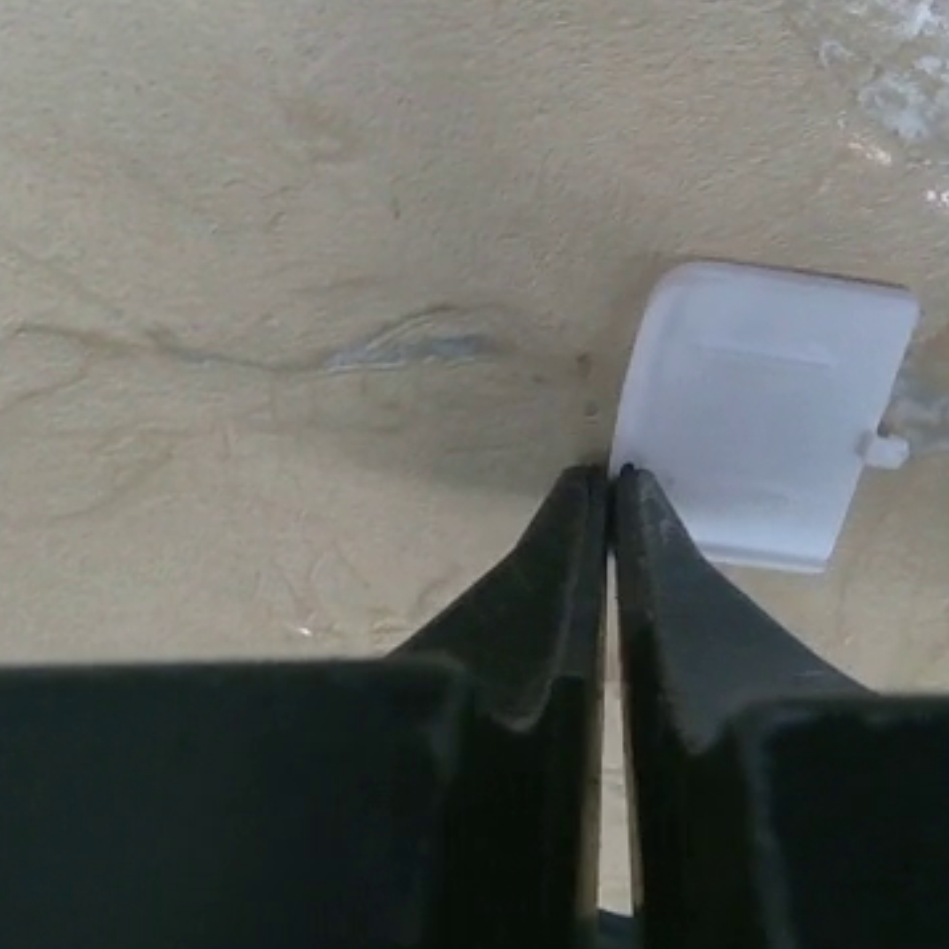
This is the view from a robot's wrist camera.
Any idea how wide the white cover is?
3.6 cm
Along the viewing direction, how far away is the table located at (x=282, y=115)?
12.1 cm
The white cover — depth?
14.2 cm
